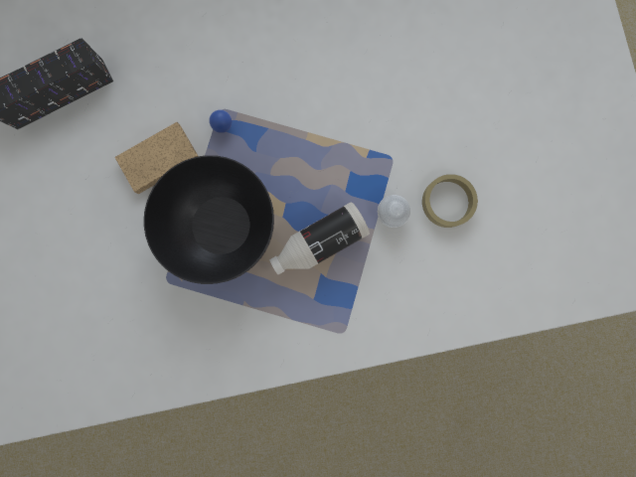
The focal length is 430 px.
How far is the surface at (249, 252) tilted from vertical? ~44°
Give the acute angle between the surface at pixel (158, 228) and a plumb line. ~21°
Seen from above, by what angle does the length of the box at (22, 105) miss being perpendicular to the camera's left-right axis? ~61°
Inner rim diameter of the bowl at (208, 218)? ~201 mm
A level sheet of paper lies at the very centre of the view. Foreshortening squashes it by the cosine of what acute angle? ~5°
